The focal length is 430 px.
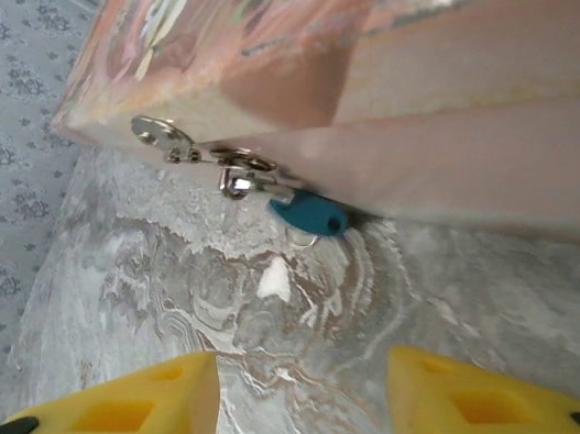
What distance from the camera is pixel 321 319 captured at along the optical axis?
148 mm

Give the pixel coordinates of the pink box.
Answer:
(405,85)

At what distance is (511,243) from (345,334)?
5.8 centimetres

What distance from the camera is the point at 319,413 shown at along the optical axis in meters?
0.135

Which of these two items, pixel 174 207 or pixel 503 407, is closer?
pixel 503 407

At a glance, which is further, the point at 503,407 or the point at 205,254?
the point at 205,254

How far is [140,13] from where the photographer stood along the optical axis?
0.386 feet

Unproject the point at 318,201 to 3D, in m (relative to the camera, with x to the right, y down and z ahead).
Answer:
(0.009, -0.005, 0.133)

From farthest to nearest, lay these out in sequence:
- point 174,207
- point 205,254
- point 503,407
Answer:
1. point 174,207
2. point 205,254
3. point 503,407

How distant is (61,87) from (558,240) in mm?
740

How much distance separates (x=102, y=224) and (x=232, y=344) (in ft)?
0.885

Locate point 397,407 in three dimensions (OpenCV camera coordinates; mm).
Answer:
(21, 38, 85)

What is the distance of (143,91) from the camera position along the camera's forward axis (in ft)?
0.293

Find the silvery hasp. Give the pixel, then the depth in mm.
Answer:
[174,140], 97 mm

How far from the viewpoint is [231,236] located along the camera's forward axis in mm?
211

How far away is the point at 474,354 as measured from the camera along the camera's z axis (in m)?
0.104

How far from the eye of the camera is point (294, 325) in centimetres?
15.7

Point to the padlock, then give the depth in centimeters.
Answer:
(309,212), 13.5 centimeters

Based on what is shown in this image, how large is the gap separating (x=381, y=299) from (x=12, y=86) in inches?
27.46

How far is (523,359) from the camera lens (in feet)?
0.313
